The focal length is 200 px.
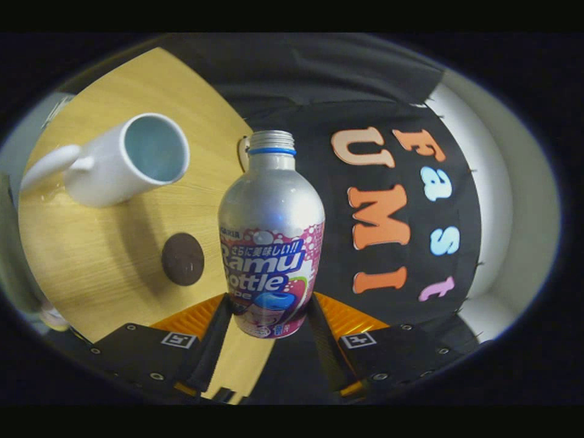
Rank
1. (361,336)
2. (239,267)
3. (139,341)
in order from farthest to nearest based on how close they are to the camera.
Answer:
(239,267) > (361,336) > (139,341)

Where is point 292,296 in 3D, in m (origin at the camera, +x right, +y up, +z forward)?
(0.002, -0.054, 0.110)

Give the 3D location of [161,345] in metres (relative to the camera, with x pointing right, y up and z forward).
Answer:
(-0.054, -0.064, 0.053)

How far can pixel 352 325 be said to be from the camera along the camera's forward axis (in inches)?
3.58

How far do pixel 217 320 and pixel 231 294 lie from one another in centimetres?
2.5

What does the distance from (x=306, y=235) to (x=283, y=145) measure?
5.7 cm

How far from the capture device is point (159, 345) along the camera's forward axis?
0.05 metres

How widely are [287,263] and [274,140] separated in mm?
77

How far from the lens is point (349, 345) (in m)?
0.07

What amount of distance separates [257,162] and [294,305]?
101 millimetres

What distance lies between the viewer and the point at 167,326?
0.07m

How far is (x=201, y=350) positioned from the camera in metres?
0.06

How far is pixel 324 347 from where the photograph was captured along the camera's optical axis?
83 mm

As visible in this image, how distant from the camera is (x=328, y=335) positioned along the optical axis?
3.32 inches

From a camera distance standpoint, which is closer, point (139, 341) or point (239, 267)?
point (139, 341)

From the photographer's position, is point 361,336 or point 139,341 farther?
point 361,336

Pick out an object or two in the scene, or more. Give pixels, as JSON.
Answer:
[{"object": "handle", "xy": [61, 157]}, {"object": "black cloth booth wall", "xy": [308, 79]}]

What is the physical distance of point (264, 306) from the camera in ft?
0.35
